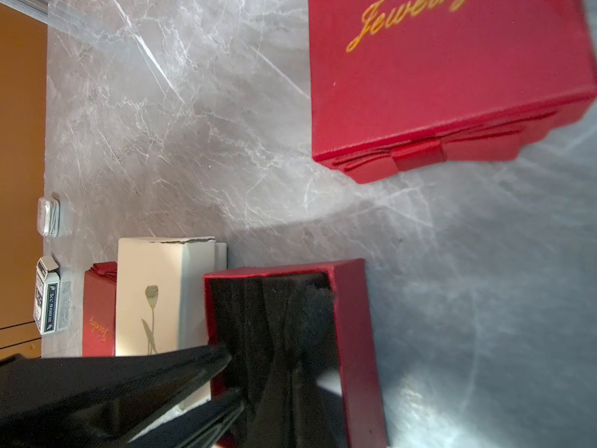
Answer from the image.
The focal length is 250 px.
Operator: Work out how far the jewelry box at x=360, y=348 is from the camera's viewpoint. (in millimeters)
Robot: 102 mm.
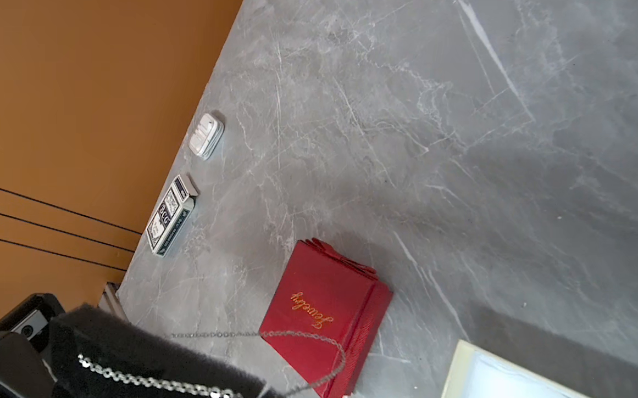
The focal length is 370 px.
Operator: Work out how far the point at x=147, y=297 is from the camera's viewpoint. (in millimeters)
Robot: 522 mm.
